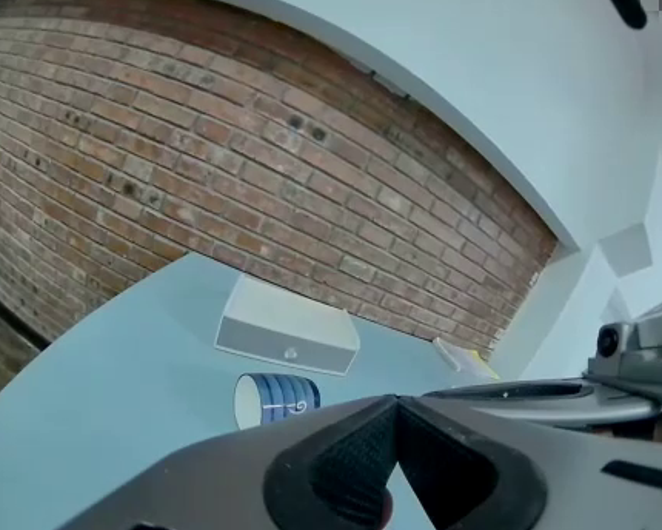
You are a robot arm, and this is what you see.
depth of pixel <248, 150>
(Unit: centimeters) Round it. 60 cm
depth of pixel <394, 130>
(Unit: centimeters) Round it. 61 cm
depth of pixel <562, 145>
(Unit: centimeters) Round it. 49 cm
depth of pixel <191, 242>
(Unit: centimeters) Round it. 65 cm
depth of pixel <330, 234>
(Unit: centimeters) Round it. 68 cm
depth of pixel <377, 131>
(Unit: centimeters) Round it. 61 cm
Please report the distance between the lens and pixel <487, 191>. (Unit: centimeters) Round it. 67 cm
